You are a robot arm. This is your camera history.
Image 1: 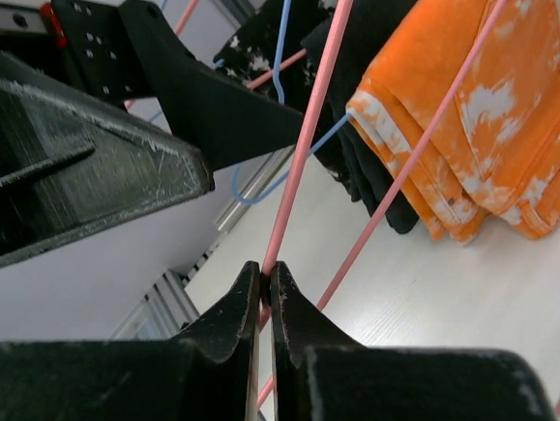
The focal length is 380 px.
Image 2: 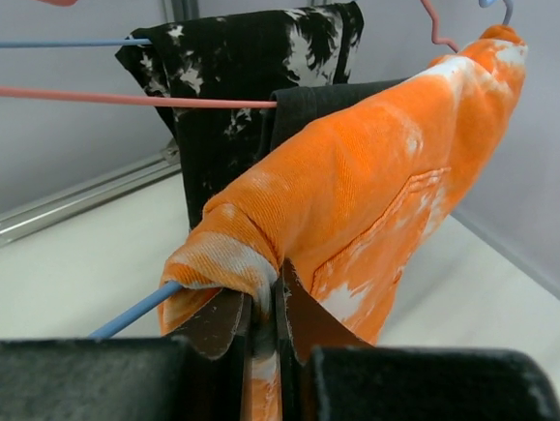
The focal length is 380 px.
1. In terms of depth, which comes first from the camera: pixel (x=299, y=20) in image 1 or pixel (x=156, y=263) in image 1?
It looks like pixel (x=299, y=20) in image 1 is nearer.
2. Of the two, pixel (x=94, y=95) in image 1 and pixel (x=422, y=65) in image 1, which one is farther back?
My answer is pixel (x=422, y=65) in image 1.
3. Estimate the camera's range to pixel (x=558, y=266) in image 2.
The camera is 52.3 cm from pixel (x=558, y=266) in image 2.
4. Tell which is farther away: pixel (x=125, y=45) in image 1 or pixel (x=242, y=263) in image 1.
Pixel (x=242, y=263) in image 1 is more distant.
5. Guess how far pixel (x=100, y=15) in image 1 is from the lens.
It's 18.7 cm away.
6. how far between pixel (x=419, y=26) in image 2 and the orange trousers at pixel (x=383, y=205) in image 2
Estimated: 47.6 cm.
